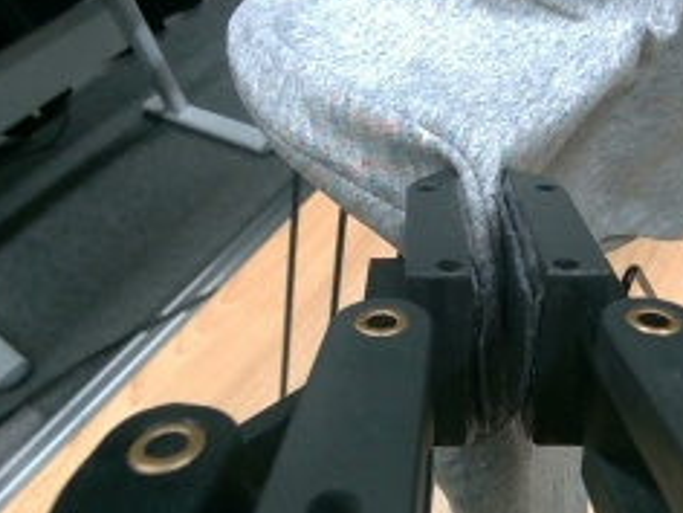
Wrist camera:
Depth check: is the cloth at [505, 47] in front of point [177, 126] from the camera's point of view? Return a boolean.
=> True
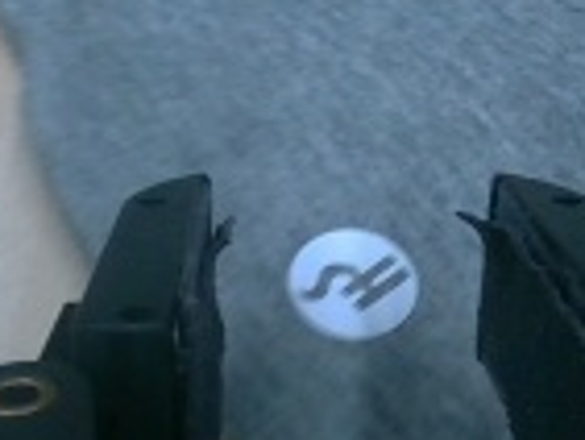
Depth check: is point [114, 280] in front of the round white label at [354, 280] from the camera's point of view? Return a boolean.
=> True
